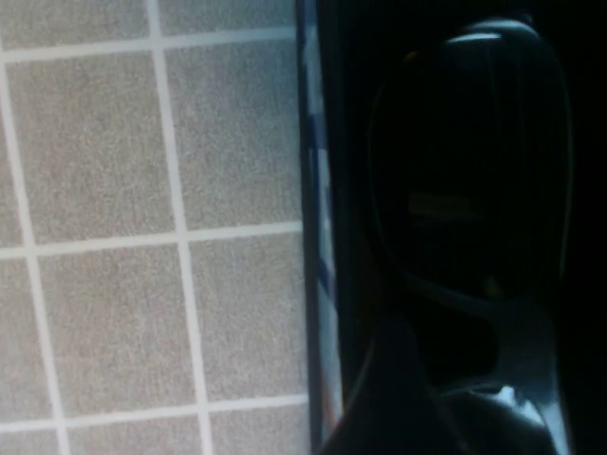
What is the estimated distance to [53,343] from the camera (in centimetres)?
15.1

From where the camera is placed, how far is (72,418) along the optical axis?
155 mm

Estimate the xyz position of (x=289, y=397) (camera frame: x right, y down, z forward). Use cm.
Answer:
(-0.2, 4.5, 15.6)

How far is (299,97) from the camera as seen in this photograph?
0.466 ft

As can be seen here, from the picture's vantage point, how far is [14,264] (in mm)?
148

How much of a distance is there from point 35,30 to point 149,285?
2.67 inches

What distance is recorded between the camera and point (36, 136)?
14.2cm

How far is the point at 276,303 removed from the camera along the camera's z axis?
15.1 centimetres

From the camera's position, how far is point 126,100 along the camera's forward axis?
0.141 m

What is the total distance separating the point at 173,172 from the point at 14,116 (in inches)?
1.58

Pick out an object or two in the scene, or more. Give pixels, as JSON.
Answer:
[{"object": "dark squarish lens", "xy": [469, 161]}]

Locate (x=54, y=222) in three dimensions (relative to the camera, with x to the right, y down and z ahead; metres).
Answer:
(-0.061, -0.003, 0.146)

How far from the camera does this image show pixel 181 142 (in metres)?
0.143
